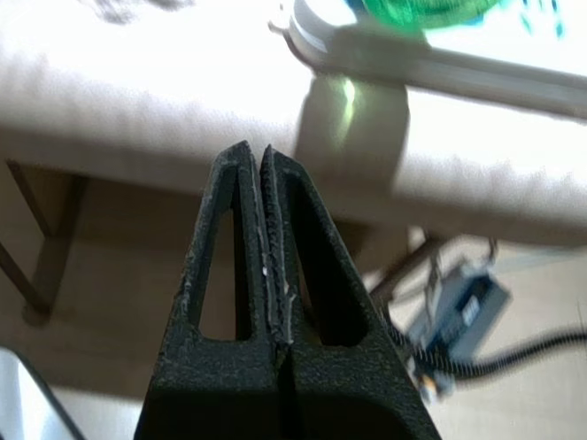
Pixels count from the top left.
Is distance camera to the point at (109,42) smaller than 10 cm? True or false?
false

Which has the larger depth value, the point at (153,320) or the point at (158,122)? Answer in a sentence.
Comparing the point at (153,320) with the point at (158,122), the object at greater depth is the point at (153,320).

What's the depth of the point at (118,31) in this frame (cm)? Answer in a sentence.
The photo places the point at (118,31) at a depth of 24.7 cm.

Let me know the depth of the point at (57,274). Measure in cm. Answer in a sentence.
The point at (57,274) is at a depth of 91.9 cm.

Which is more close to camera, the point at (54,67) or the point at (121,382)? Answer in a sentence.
Of the point at (54,67) and the point at (121,382), the lower depth value goes to the point at (54,67).

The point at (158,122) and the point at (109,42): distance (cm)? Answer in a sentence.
The direct distance between the point at (158,122) and the point at (109,42) works out to 4.3 cm.

